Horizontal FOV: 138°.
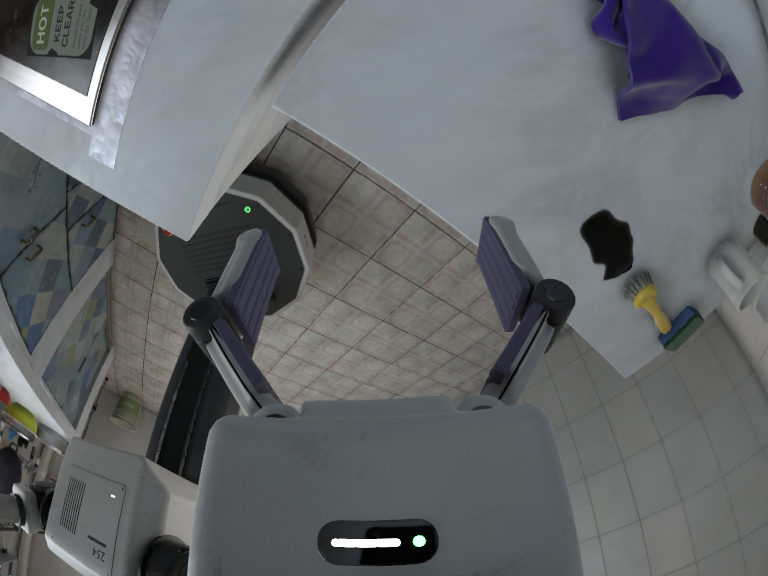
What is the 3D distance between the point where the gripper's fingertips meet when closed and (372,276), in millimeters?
1216

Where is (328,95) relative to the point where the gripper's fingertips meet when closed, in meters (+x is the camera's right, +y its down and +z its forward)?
(-0.038, -0.126, 0.071)

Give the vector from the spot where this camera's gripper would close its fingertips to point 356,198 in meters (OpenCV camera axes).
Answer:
(-0.094, -0.299, 0.963)

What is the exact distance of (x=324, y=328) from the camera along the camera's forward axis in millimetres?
1570

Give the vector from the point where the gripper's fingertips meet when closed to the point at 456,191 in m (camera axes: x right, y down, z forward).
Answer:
(0.067, -0.067, 0.131)

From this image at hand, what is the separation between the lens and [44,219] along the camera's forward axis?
512mm

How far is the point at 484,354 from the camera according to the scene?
1792 mm

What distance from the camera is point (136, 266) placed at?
1237 mm

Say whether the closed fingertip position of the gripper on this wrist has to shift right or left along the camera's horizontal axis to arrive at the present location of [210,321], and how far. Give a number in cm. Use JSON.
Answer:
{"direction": "left", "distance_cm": 5.2}

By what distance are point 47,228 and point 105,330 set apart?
1.31 meters

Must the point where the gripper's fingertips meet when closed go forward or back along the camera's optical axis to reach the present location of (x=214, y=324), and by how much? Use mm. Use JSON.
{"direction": "back", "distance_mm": 44}

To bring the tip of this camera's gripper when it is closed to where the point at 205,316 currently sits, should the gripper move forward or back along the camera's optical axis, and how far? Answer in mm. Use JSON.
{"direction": "back", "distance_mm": 43}

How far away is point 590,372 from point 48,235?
7.851 feet

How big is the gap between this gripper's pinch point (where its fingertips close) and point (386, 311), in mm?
1372

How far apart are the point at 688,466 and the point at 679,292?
3.956ft

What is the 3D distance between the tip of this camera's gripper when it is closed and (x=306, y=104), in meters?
0.15

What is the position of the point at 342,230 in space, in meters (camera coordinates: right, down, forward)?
(-0.157, -0.218, 1.188)

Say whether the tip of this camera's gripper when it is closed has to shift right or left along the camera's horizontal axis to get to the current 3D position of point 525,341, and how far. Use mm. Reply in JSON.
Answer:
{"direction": "right", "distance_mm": 43}

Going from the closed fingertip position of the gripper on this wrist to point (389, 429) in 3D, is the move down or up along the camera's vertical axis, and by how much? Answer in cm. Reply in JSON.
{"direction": "down", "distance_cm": 4.4}

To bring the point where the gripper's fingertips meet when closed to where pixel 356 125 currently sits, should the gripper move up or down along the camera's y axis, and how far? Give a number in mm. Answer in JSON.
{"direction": "up", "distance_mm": 107}
